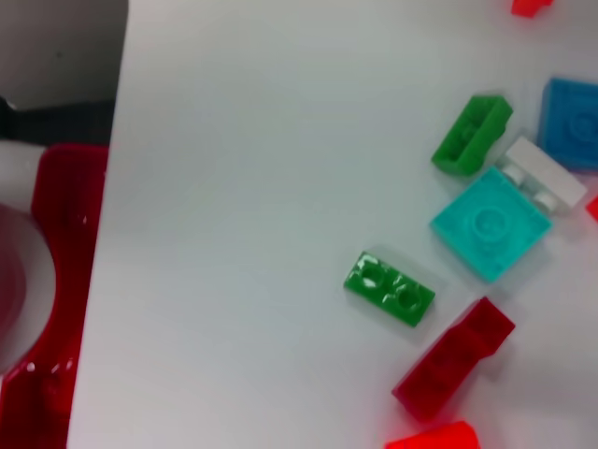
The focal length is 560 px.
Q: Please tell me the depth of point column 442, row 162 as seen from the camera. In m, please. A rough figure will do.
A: 0.22 m
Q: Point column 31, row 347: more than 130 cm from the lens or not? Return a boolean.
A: false
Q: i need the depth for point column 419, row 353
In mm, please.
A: 215 mm
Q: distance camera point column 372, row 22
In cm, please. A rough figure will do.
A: 24 cm
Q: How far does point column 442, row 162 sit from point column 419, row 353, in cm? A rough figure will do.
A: 7 cm
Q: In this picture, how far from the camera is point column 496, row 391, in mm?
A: 211 mm
